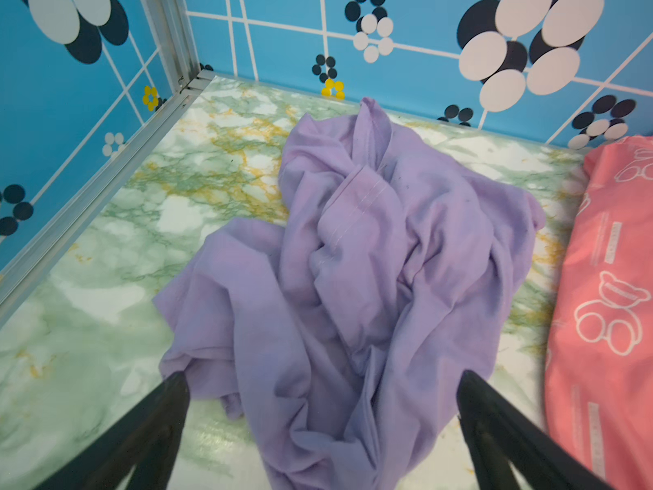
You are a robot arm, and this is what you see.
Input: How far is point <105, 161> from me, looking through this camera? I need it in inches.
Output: Roughly 13.3 in.
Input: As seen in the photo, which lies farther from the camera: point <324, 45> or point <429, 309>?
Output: Probably point <324, 45>.
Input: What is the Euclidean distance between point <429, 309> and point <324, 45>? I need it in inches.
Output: My estimate is 14.1 in.
